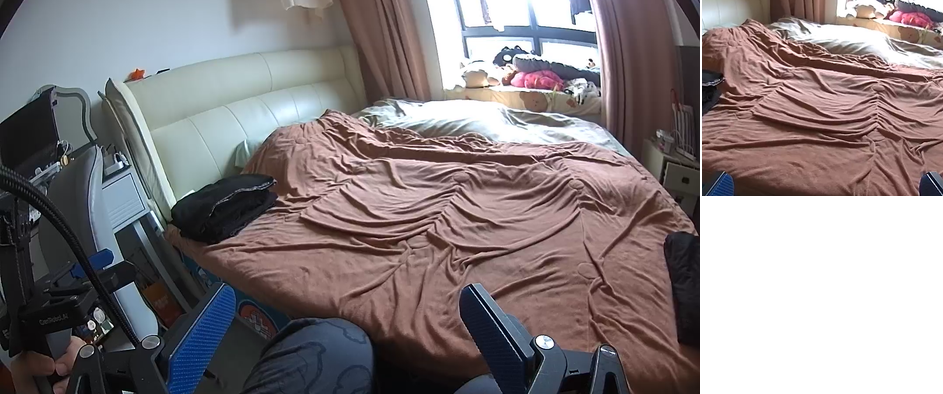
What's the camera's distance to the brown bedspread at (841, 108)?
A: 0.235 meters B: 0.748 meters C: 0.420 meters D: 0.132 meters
B
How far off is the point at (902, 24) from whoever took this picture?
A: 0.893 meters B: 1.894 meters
B
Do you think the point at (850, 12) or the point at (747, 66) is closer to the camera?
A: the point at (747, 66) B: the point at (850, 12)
A
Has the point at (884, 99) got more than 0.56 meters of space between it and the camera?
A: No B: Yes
B
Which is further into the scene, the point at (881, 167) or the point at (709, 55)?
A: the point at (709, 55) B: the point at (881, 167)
A
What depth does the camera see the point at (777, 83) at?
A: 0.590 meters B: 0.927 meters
B
